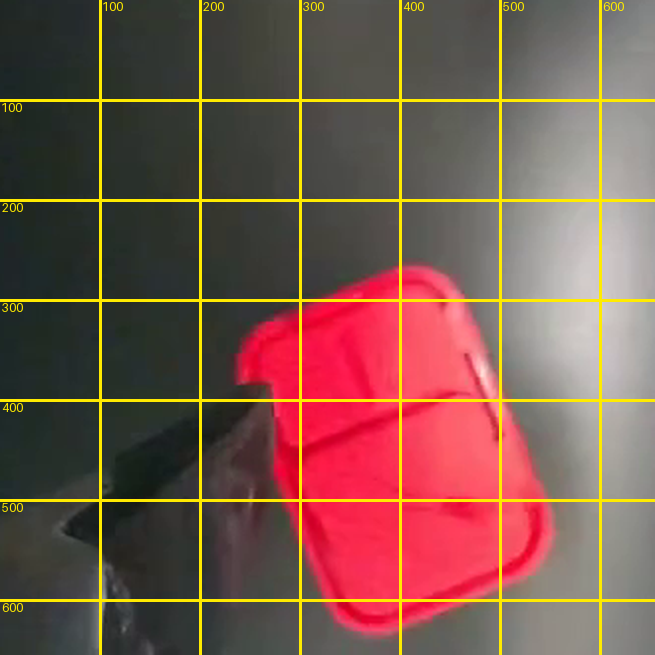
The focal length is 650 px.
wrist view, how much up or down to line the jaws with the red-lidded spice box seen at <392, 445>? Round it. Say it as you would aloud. One centimetre down.
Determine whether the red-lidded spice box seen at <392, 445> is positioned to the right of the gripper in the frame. No.
